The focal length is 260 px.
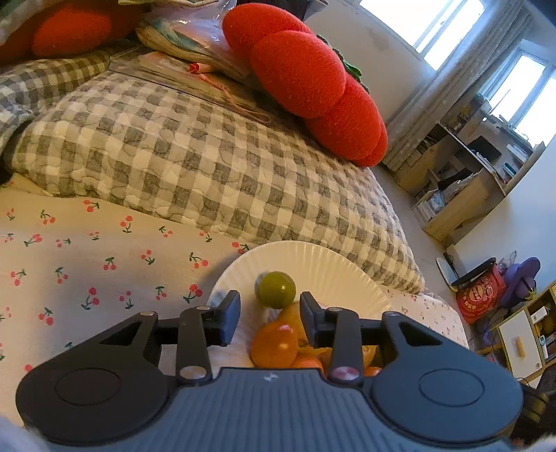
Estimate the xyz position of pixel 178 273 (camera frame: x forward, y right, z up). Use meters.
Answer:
(0.209, -0.078, -0.030)

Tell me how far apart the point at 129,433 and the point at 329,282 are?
0.760 feet

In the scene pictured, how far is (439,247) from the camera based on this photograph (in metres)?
1.71

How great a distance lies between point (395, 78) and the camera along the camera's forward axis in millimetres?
1734

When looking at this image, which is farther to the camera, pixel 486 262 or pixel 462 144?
pixel 462 144

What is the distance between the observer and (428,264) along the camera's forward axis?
1.41m

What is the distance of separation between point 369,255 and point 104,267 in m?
0.30

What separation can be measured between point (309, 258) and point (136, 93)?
259 mm

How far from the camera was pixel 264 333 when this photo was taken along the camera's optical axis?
16.8 cm

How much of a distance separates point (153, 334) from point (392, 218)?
1.216ft

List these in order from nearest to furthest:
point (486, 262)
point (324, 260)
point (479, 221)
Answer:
point (324, 260)
point (486, 262)
point (479, 221)

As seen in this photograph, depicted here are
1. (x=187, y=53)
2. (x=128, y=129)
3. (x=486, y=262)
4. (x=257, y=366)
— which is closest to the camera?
(x=257, y=366)

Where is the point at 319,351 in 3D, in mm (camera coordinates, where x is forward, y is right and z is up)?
(186, 39, -88)

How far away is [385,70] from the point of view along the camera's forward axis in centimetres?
170.3

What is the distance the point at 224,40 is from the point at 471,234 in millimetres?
2056

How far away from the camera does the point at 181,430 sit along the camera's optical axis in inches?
1.57

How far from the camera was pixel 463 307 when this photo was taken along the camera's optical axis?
4.086 ft

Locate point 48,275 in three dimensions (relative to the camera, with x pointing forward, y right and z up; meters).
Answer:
(0.146, -0.174, -0.029)

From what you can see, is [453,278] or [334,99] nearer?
[334,99]

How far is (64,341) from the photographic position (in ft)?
0.42

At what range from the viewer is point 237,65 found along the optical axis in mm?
348

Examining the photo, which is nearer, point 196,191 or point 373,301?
point 196,191

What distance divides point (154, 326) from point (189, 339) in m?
0.02
